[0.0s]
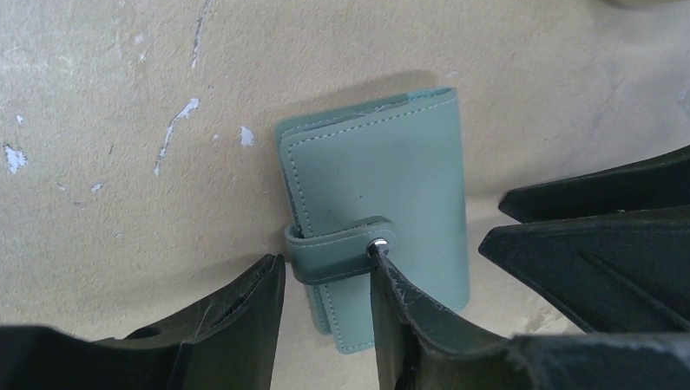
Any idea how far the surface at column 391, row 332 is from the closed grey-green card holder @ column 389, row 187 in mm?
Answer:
around 73mm
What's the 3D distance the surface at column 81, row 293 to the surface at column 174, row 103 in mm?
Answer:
around 78mm
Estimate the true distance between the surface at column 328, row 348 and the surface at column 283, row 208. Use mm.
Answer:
around 80mm
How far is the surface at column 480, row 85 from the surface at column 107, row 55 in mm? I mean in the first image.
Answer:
around 146mm
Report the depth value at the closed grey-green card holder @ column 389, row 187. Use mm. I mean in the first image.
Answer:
around 149mm
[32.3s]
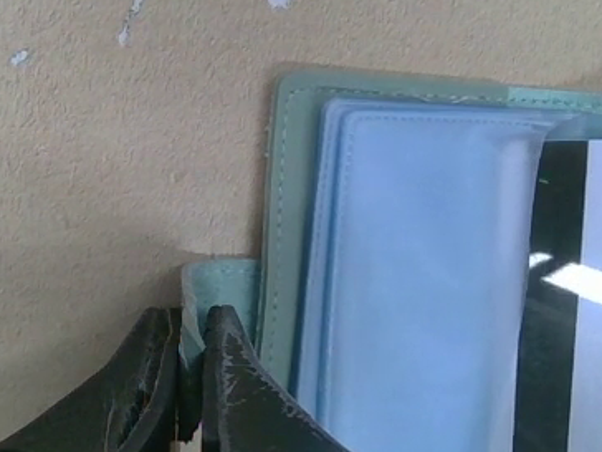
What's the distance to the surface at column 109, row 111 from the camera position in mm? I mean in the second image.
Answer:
around 136mm
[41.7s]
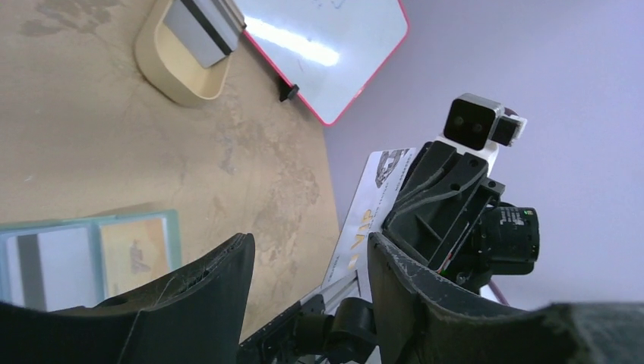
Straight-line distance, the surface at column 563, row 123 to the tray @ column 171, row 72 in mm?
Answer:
around 663mm
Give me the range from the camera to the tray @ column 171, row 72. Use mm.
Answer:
around 359mm
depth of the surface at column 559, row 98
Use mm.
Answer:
around 606mm
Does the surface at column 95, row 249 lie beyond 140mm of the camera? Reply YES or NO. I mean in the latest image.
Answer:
YES
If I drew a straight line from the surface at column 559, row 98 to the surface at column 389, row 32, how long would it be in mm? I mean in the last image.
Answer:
around 356mm
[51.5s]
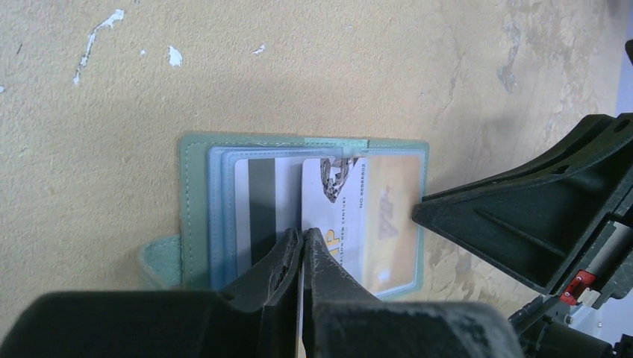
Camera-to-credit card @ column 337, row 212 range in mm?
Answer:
around 172mm
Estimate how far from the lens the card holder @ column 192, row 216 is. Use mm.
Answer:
around 134mm
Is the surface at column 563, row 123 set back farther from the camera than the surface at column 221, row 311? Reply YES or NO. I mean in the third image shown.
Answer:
YES
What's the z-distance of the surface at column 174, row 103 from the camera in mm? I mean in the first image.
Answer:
around 127mm
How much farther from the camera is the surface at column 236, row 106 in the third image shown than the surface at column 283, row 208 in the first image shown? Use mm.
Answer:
360mm
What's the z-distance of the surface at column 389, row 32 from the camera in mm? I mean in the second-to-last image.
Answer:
around 698mm
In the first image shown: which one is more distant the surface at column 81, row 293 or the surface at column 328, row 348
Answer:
the surface at column 328, row 348
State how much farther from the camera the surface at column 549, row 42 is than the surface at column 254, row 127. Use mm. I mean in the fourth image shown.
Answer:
around 172mm
